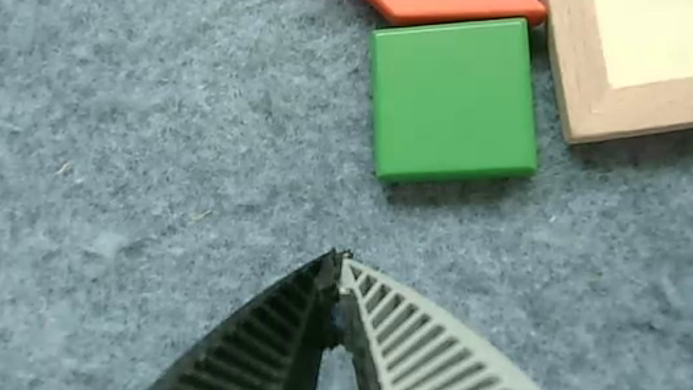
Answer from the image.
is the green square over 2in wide No
